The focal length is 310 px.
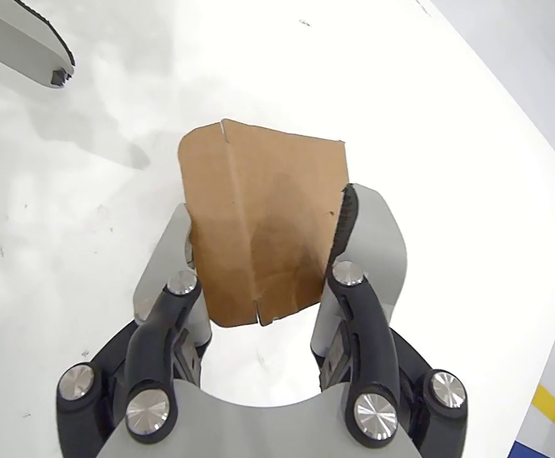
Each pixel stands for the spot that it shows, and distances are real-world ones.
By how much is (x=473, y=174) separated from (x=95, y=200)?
0.35 meters

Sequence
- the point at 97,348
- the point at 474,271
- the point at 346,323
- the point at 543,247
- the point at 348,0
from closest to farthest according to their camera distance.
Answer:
1. the point at 346,323
2. the point at 97,348
3. the point at 348,0
4. the point at 474,271
5. the point at 543,247

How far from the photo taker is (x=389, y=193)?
0.922 ft

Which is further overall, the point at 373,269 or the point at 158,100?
the point at 158,100

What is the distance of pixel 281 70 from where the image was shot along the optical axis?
0.25 meters

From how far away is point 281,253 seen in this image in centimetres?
12.0

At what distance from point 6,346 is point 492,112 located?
48.8 cm

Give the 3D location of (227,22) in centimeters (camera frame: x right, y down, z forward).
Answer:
(-4.3, -17.0, 23.7)

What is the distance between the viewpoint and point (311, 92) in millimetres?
259

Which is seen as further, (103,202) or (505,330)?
(505,330)

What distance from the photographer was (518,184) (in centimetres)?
34.2

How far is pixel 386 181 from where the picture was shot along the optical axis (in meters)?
0.28

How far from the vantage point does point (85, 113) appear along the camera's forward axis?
0.20 metres

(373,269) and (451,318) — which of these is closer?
(373,269)

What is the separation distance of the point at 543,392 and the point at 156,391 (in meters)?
1.95

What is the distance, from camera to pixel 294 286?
0.12 m

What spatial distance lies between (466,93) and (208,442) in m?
0.39

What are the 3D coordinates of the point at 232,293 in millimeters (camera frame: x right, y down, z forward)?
(-18, 23, 112)

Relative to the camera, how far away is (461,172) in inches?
12.30

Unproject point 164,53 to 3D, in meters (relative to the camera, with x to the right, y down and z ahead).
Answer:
(-0.088, -0.133, 0.220)

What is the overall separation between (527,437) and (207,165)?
1.92 metres

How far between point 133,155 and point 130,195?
29mm

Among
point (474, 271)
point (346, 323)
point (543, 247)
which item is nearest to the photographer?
point (346, 323)
